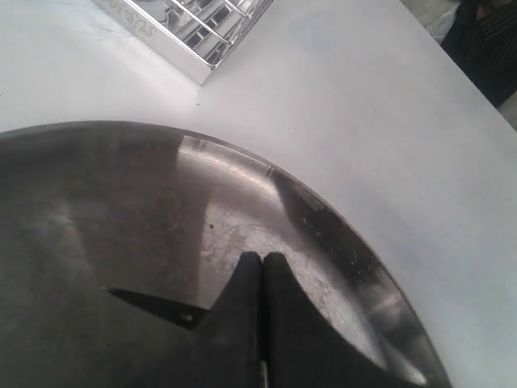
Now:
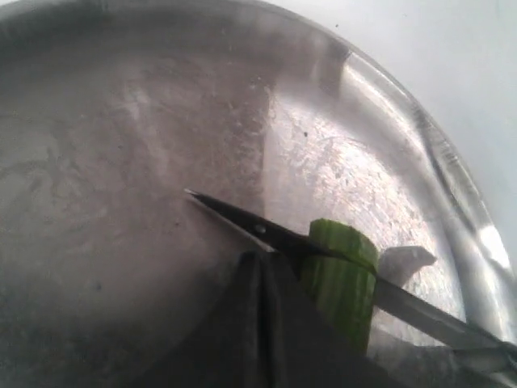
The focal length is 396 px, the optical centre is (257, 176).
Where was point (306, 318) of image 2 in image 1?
on the gripper
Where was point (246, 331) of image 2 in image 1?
on the gripper
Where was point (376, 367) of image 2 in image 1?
on the gripper
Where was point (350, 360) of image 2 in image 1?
on the gripper
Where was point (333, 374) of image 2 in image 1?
on the gripper
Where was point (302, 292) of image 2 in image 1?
on the gripper
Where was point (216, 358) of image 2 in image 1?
on the gripper
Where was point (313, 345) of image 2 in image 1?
on the gripper
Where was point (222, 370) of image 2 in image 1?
on the gripper
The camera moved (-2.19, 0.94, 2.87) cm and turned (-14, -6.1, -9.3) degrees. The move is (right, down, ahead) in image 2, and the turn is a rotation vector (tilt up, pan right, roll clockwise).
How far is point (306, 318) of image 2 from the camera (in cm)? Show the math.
Same point in image 1: it moves with the camera, so can't triangulate
Depth by eye ≈ 8.1 cm
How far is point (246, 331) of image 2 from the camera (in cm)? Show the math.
Same point in image 1: it moves with the camera, so can't triangulate
Depth by eye ≈ 7.6 cm
